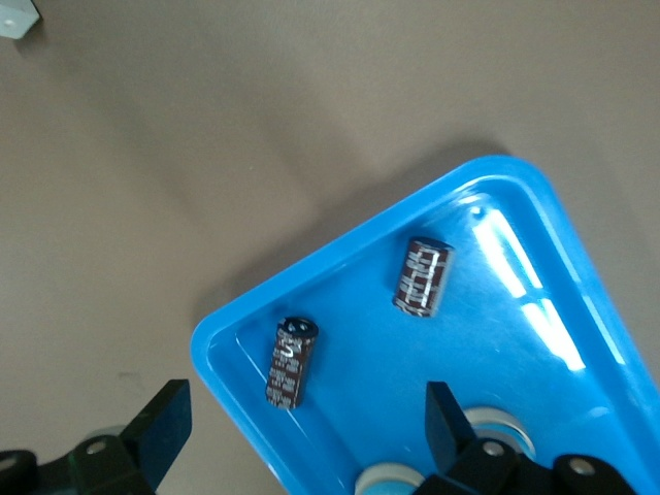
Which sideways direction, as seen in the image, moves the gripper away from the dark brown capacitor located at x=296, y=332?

Right.

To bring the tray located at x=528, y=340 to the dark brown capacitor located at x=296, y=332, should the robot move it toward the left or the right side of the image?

Left.

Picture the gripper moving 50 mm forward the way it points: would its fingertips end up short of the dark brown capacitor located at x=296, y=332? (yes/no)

Yes.

